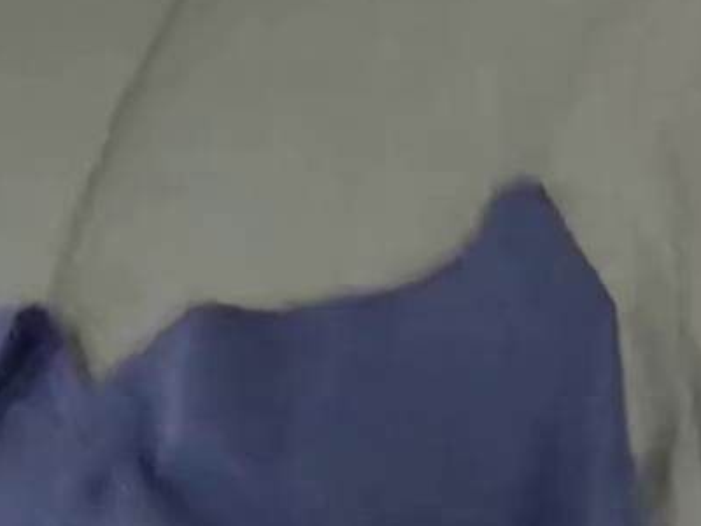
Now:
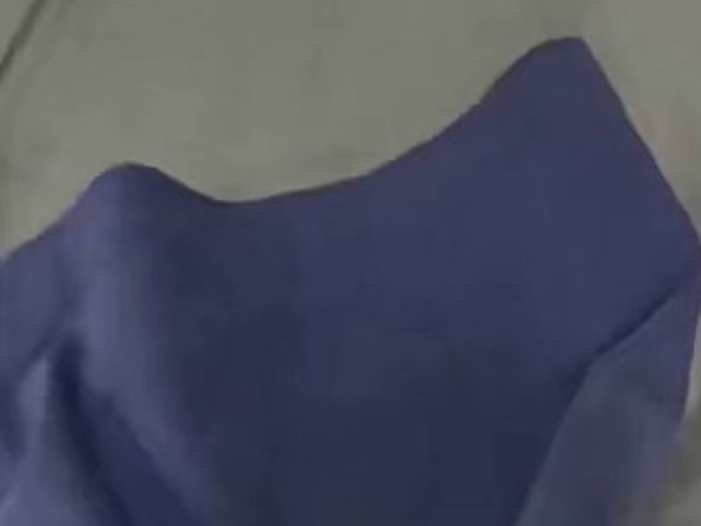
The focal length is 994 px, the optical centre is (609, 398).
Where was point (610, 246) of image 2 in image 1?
[574, 350]
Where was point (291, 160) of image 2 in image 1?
[324, 301]
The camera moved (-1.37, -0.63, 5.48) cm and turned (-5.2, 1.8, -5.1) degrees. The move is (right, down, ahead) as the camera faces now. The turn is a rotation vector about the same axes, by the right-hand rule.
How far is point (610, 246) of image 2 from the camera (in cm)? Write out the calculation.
Match in image 1: (574, 350)
Lens distortion: small
Without the rotation = (574, 350) rotated by (5.2, -1.8, 5.1) degrees = (551, 255)
Shift in x = 551 − 610 = -59 px
Pixels from centre = 551 − 609 = -58 px
Depth = (focal length × move right − pixels from centre × move ahead) ÷ shift = (994 × (-1.37) − (-58) × 5.48) ÷ (-59) = (-1361.78 − (-317.84)) ÷ (-59) = -1043.94 ÷ (-59) = 17.7 cm
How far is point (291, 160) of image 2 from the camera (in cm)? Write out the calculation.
Match in image 1: (324, 301)
Lens distortion: too large to triangulate
Depth ≈ 21.0 cm
